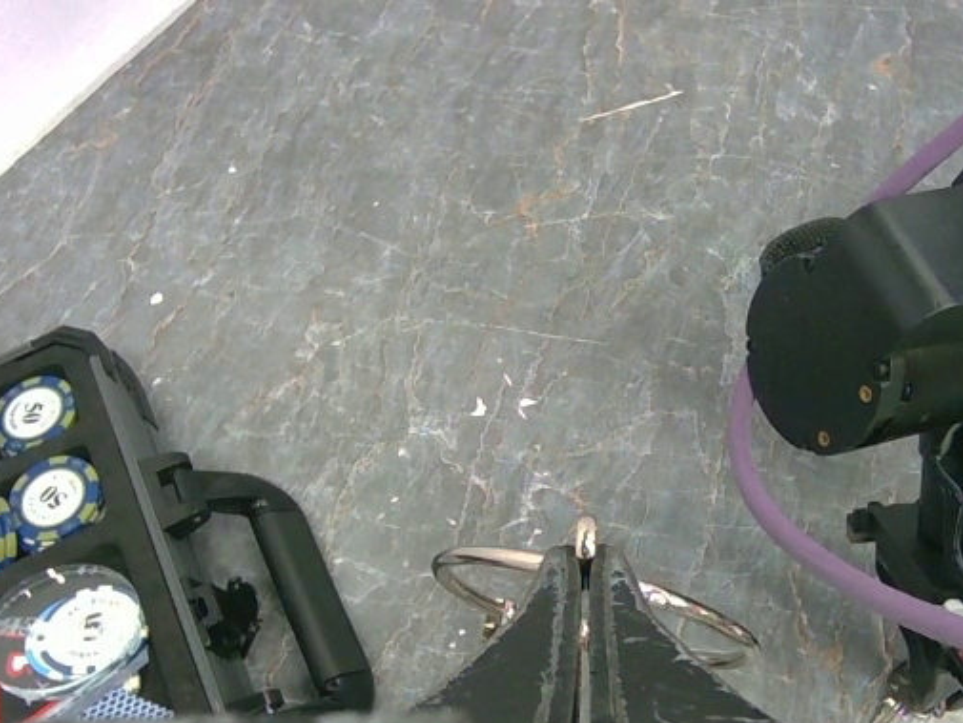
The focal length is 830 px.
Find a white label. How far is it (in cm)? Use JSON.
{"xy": [52, 496], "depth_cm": 35.9}
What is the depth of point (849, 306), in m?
0.207
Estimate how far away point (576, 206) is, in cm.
49.1
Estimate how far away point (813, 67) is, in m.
0.534
